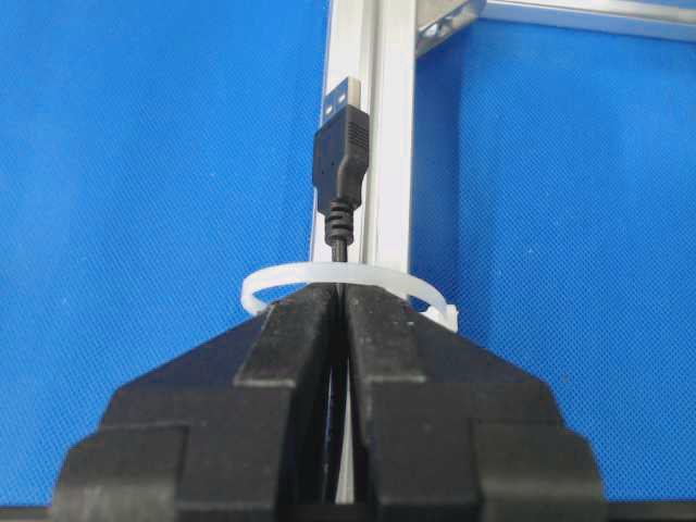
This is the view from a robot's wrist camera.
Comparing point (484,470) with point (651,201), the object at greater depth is point (651,201).
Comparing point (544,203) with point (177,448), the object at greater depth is point (544,203).
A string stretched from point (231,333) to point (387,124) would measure 136mm.
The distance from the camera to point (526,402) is 87mm.
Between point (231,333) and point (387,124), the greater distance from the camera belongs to point (387,124).
